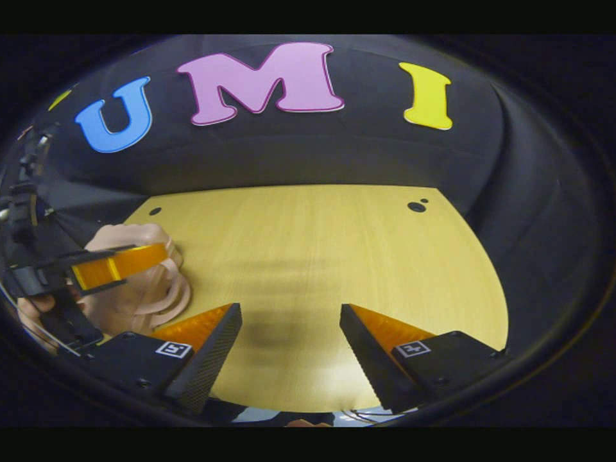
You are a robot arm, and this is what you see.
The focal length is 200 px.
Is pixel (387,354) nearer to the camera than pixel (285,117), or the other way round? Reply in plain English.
That's pixel (387,354).
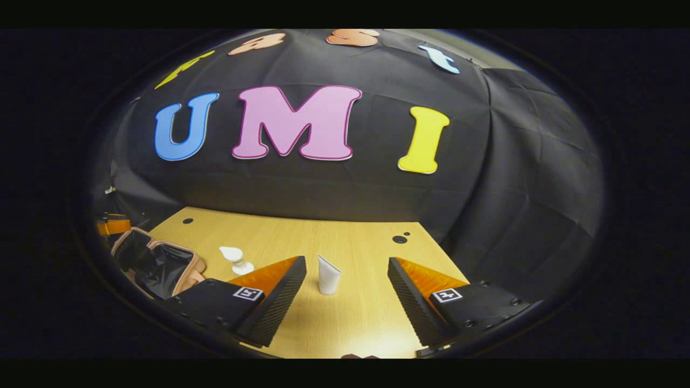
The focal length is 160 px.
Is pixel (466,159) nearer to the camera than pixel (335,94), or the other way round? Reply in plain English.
That's pixel (335,94).
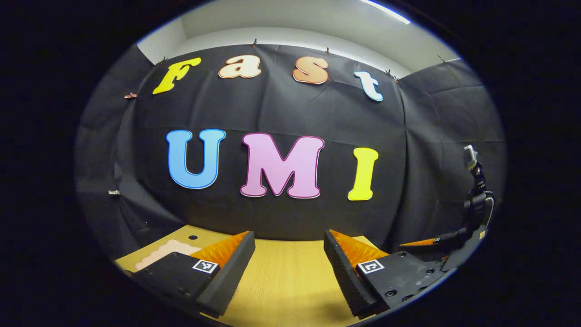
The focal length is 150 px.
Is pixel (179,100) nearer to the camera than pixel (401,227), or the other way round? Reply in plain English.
That's pixel (179,100).
